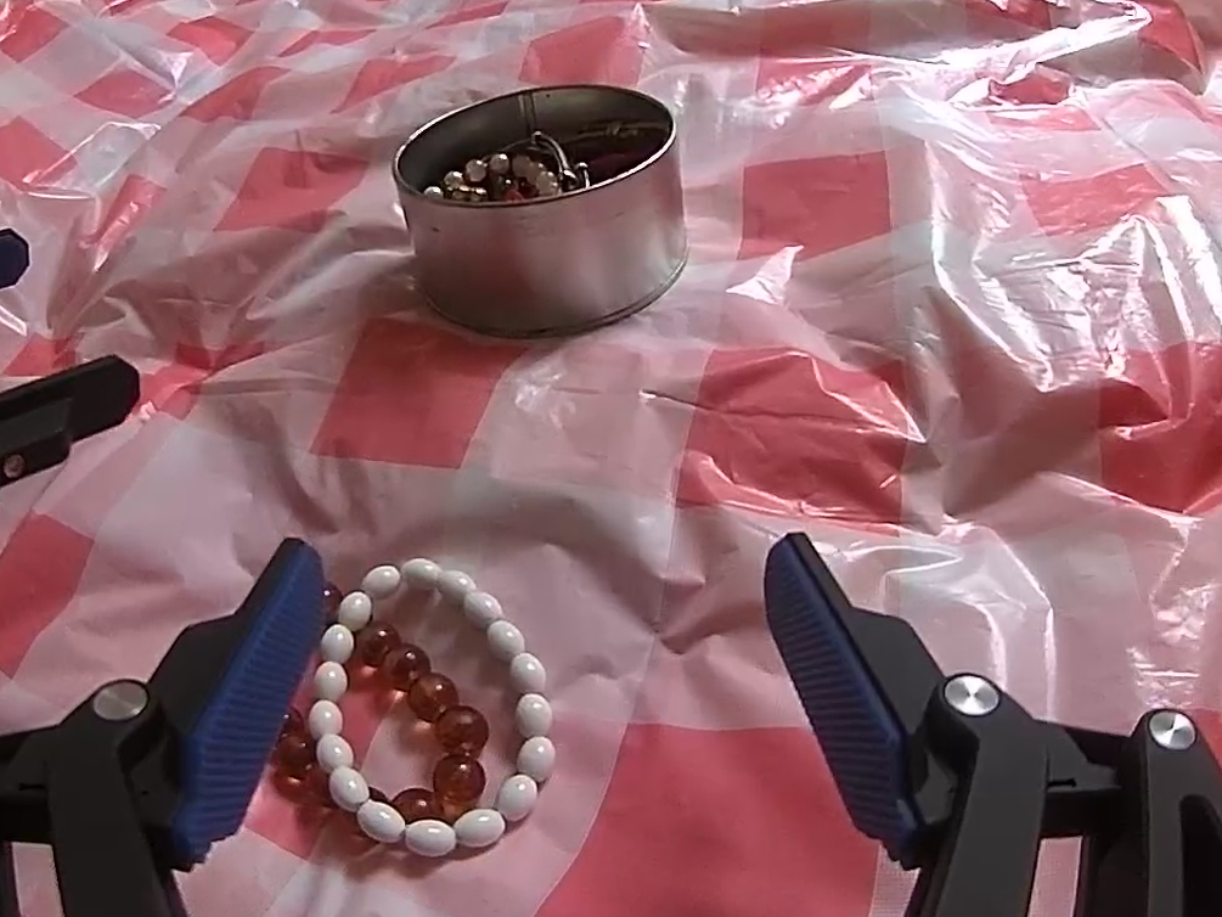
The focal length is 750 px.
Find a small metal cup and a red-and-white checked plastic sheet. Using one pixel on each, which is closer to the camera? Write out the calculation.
Small metal cup: pixel (572, 263), depth ≈ 22.6 cm
Red-and-white checked plastic sheet: pixel (1098, 301), depth ≈ 17.1 cm
Comparison: 17.1 < 22.6
Closer: red-and-white checked plastic sheet
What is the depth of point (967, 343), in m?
0.18
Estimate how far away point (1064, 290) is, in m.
0.18
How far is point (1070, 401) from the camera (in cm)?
15.6
